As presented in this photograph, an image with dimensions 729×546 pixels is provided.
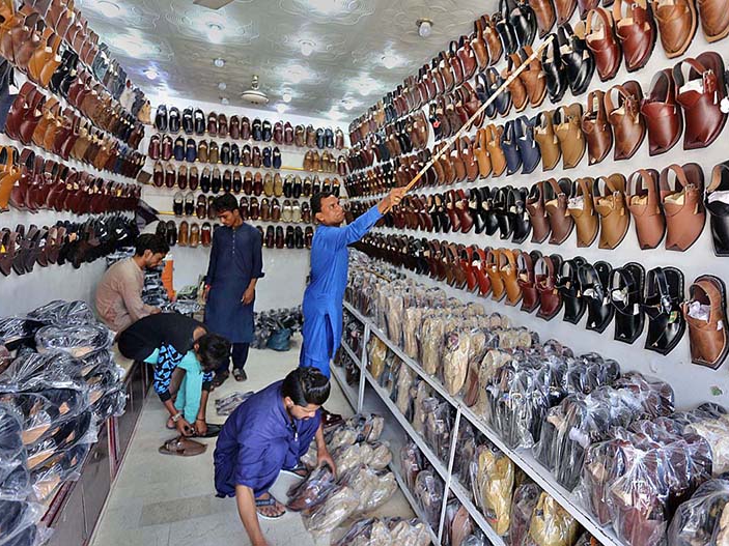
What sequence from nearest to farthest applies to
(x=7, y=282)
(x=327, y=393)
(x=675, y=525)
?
(x=675, y=525), (x=327, y=393), (x=7, y=282)

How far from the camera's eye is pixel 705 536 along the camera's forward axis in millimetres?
1016

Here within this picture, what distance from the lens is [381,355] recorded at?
11.0 feet

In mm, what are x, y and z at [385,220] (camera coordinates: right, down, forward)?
(239, -600, 4859)

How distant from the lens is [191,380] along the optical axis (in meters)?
3.33

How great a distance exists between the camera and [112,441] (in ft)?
8.87

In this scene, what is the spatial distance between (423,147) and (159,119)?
164 inches

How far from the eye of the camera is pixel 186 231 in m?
6.43

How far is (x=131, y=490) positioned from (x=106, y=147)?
3.19m

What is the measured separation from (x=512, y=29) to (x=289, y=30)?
6.50 ft

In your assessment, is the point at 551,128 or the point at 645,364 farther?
the point at 551,128

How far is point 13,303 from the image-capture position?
8.49 ft

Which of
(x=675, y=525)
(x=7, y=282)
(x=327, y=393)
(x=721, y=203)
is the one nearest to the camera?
(x=675, y=525)

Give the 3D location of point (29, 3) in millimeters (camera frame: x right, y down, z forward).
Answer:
(-2062, -1662, 2697)

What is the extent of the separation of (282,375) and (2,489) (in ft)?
11.4

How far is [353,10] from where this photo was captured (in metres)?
3.27

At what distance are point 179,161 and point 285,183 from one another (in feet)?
5.03

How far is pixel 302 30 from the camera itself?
3714mm

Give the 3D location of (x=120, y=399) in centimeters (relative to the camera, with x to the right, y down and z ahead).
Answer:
(-137, 71, 244)

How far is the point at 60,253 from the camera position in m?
3.25

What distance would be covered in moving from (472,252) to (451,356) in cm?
111

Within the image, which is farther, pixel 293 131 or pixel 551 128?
pixel 293 131
